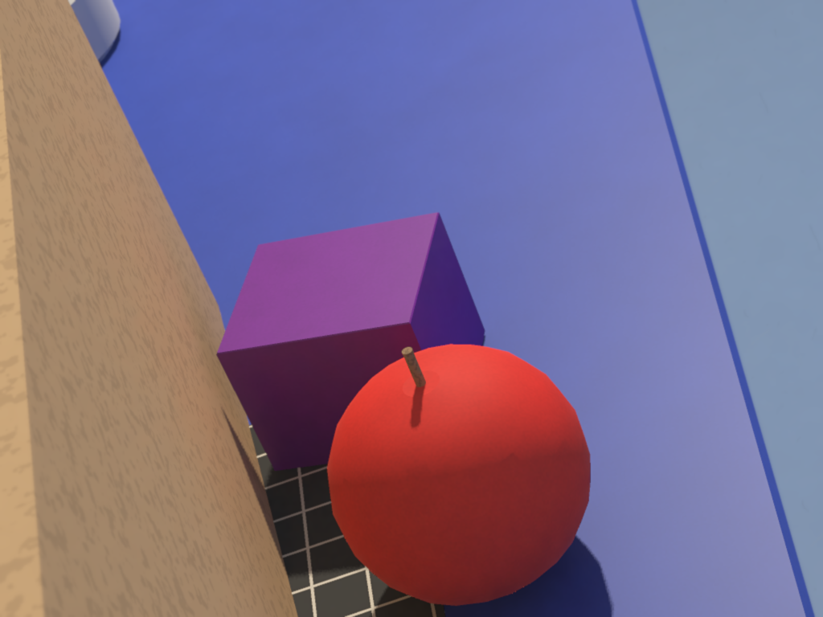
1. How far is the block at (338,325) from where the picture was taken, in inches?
18.6 in
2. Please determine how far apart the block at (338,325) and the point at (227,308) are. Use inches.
4.6 in
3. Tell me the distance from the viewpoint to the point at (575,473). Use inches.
16.4 in
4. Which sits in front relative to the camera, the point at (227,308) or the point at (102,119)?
The point at (102,119)
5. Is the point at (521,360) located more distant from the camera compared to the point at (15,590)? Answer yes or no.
Yes
